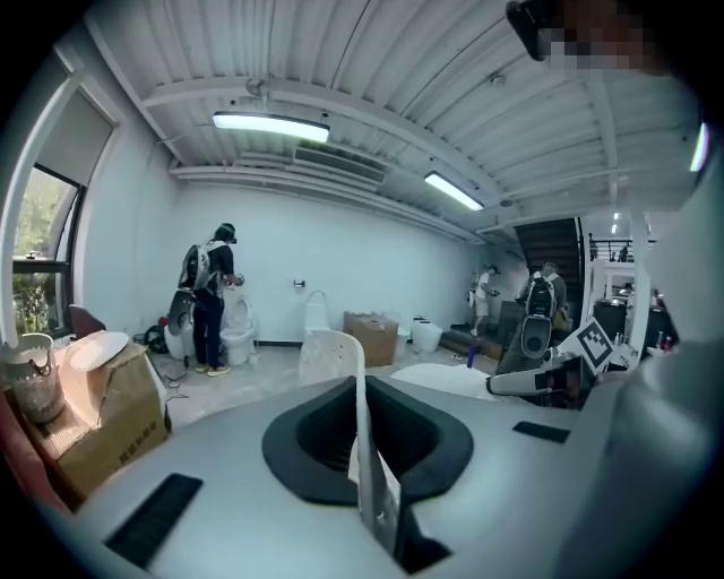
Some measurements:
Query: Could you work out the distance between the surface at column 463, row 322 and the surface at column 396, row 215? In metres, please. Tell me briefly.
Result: Looks like 3.46 m.
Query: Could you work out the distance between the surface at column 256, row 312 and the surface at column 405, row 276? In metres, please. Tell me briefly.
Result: Looks like 2.86 m.
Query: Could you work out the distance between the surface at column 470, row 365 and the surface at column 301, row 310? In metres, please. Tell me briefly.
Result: Looks like 2.44 m.
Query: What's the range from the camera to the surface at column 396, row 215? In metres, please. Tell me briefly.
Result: Around 3.21 m.
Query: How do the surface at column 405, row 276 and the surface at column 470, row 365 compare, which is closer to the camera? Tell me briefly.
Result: The surface at column 470, row 365 is the nearer one.
